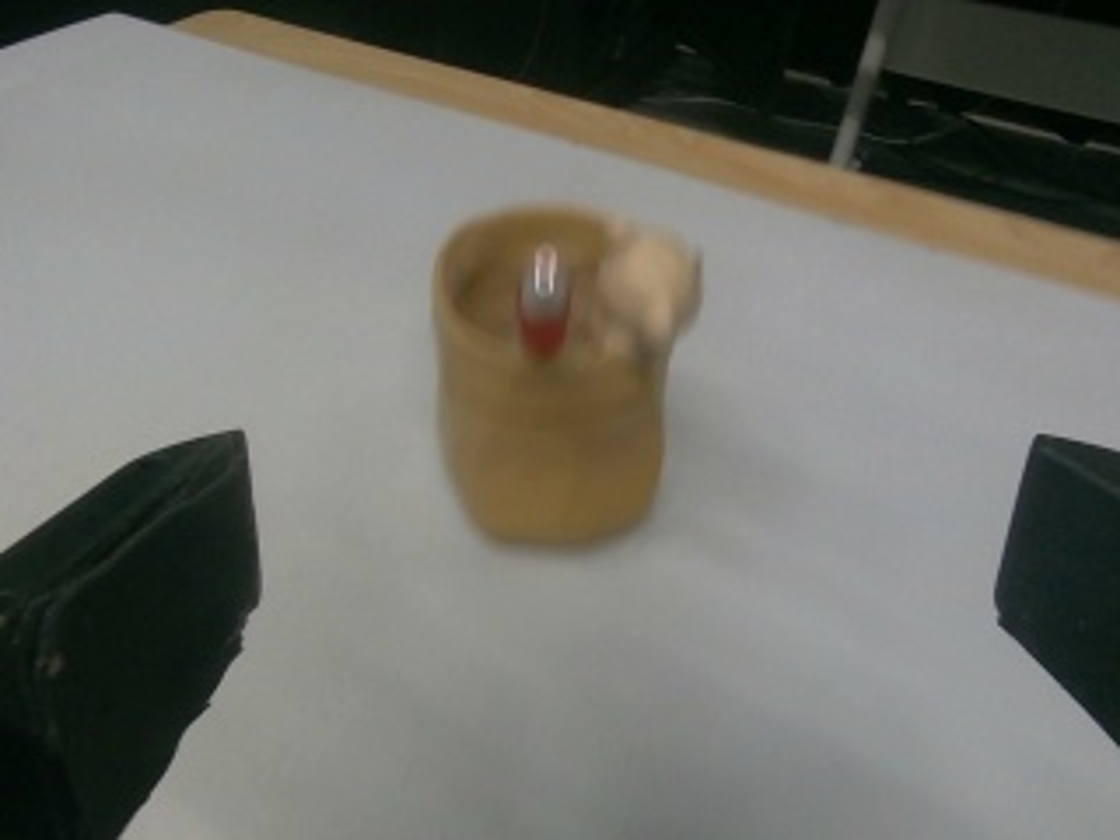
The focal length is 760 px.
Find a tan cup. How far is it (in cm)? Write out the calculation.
Pixel: (551, 425)
Edges: (441, 378), (661, 370)
Span in pixels = √((661 - 441)² + (378 - 370)²) = 220 px
True span ≈ 6.0 cm
Depth = focal length · true span / span in pixels = 760 · 6.0 / 220 = 20.7 cm
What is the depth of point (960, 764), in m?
0.204
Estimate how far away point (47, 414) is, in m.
0.281
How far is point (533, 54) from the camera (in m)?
1.558
